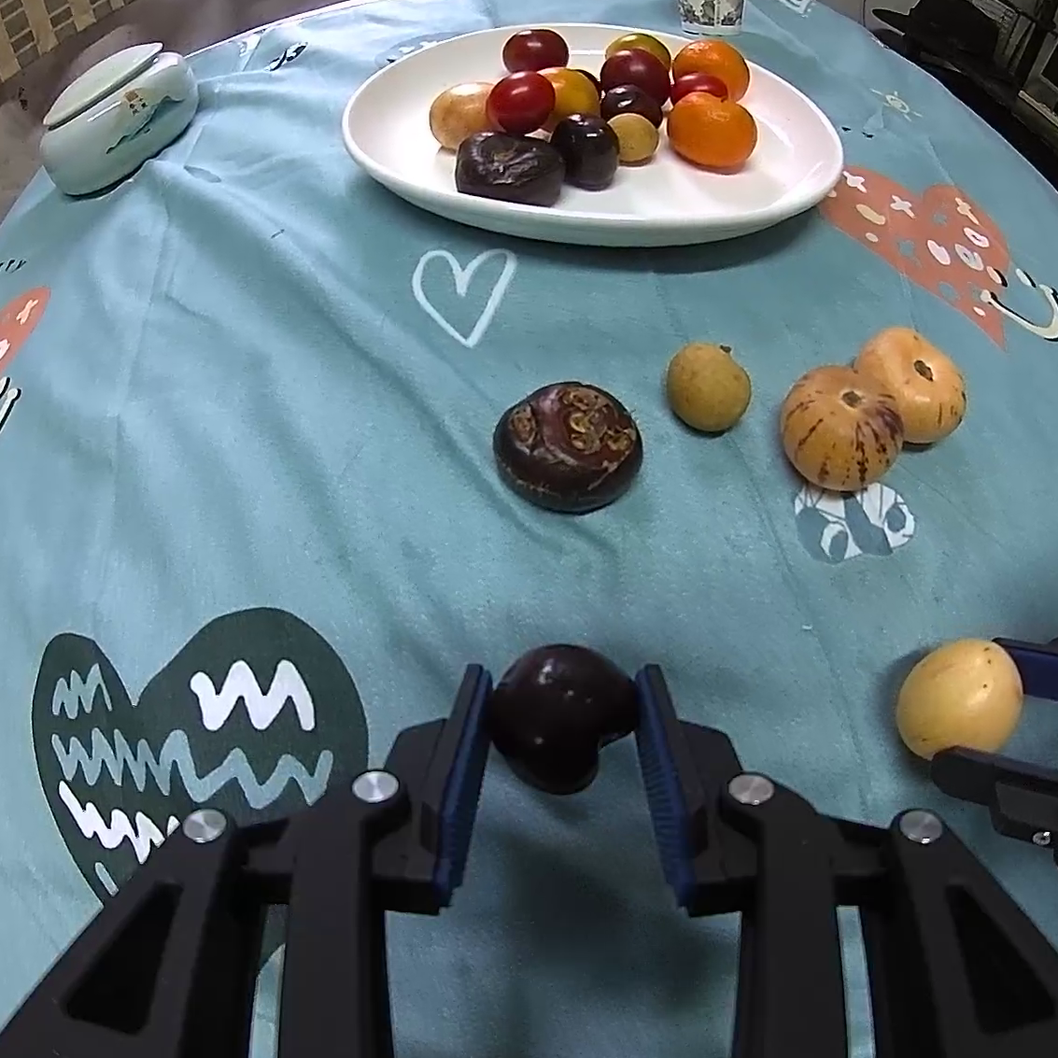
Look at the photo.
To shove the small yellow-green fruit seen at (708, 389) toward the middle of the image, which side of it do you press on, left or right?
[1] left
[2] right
2
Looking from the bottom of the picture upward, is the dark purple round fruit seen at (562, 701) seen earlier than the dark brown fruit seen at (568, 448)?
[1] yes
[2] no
1
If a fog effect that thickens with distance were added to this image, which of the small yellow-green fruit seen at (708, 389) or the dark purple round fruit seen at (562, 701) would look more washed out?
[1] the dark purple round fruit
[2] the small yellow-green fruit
2
